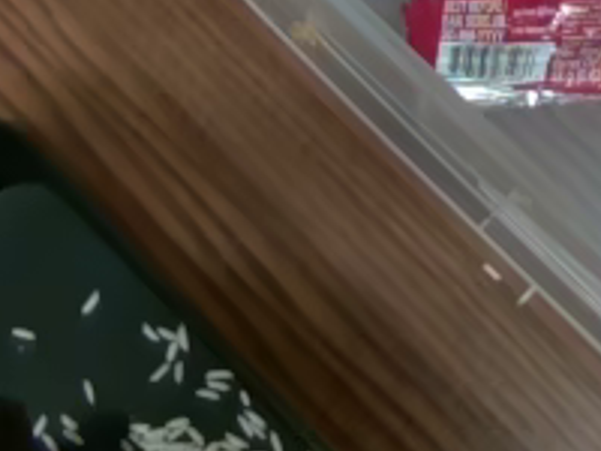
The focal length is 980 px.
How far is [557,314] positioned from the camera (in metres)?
0.283

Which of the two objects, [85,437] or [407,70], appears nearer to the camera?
[407,70]

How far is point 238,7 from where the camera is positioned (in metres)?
0.309

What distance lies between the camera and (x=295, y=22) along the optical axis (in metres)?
0.304

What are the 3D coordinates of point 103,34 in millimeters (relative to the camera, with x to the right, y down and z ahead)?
(-59, -59, 313)

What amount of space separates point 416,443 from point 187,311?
7.4 cm

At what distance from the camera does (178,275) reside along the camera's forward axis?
0.299 metres

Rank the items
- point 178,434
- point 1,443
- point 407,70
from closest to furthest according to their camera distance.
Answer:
point 1,443, point 407,70, point 178,434

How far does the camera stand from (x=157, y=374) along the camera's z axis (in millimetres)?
294

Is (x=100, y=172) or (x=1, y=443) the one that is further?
(x=100, y=172)

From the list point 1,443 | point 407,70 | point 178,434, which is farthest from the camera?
point 178,434

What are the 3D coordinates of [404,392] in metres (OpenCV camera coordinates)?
(0.030, 0.047, 0.285)

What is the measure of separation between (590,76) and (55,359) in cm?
17.2

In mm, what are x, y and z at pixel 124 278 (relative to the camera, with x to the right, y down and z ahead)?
(-48, 14, 299)

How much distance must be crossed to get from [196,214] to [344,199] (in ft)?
0.141

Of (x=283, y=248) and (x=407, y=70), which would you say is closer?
(x=407, y=70)

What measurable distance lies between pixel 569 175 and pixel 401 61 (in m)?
0.100

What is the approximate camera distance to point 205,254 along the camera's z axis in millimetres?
299

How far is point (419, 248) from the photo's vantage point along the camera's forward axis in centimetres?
29.1

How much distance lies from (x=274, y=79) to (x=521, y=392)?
4.68 inches

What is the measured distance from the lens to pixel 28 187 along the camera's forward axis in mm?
307

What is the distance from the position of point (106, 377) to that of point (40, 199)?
55mm

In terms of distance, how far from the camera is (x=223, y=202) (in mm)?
301
